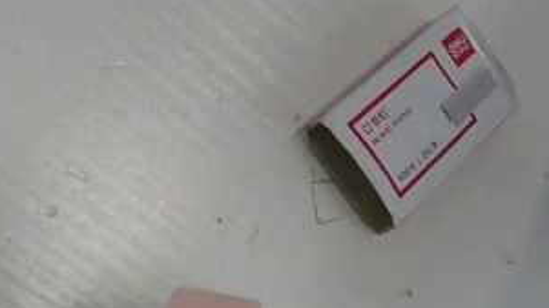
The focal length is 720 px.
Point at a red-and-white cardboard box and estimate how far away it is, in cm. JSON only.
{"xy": [393, 135], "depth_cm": 20.7}
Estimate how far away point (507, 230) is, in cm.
24.1
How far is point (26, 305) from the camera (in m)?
0.172
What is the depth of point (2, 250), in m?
0.171
